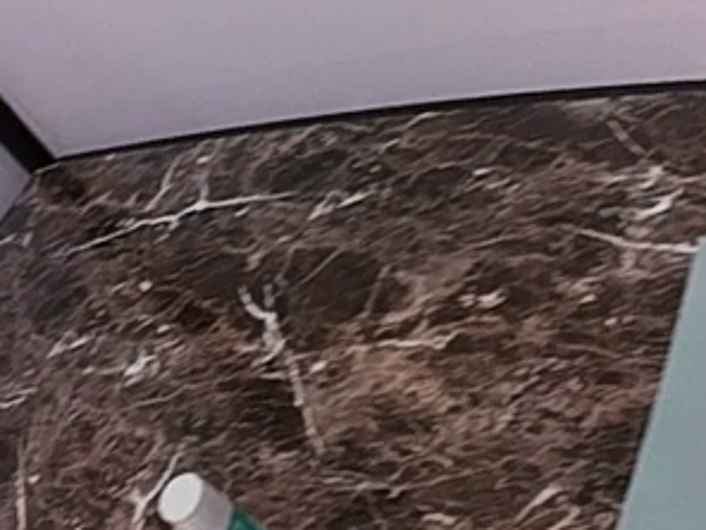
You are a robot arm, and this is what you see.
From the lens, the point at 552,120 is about 52.5 cm away.
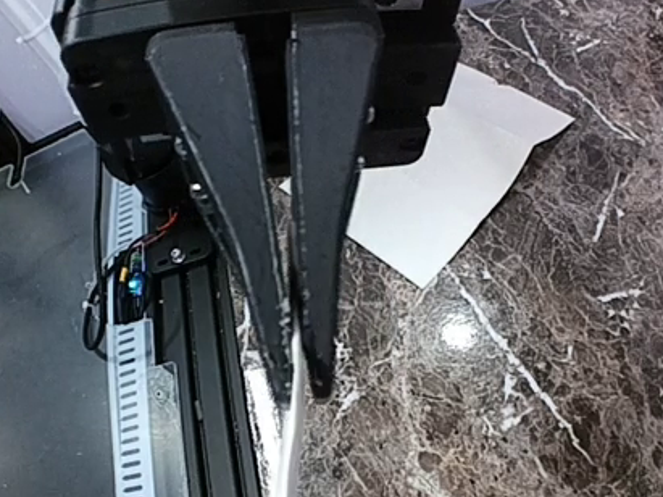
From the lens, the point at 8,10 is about 35.7 cm away.
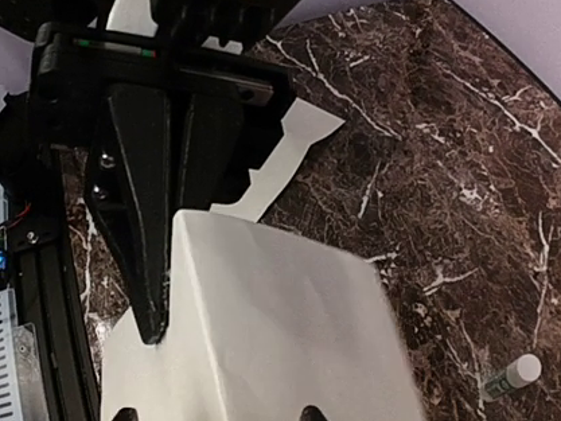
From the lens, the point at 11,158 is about 44.8 cm away.
